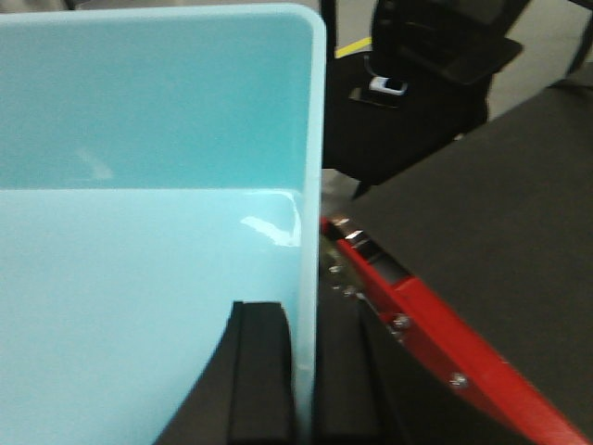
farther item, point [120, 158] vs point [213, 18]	Point [120, 158].
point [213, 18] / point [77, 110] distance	8.7 centimetres.
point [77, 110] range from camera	23.1 centimetres.
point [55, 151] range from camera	24.3 centimetres.
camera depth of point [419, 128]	131.0 centimetres.
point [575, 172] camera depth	65.3 centimetres.
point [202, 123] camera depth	23.3 centimetres.
